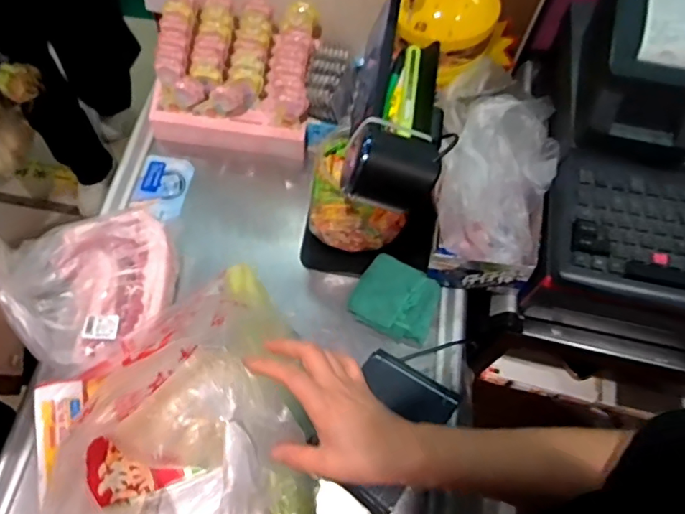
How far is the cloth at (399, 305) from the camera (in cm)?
69.7
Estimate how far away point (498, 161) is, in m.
0.62
